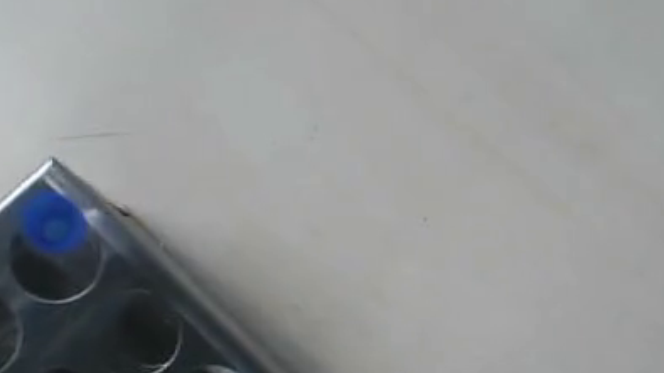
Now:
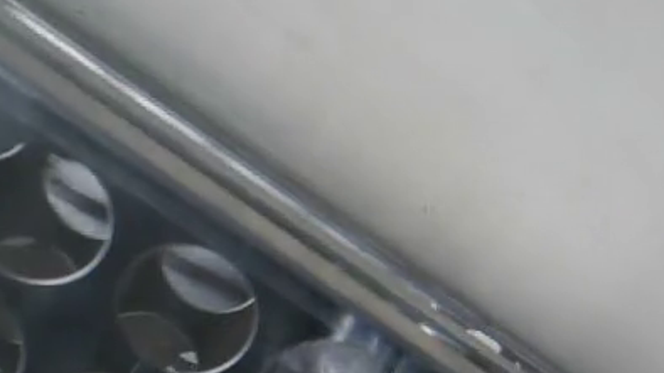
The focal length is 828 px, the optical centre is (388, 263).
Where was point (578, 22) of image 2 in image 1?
out of view
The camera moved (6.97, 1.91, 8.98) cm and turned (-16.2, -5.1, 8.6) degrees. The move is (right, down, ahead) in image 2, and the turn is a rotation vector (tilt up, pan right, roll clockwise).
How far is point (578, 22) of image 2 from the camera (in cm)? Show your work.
In image 1: out of view, so can't triangulate
Estimated depth ≈ 21.2 cm
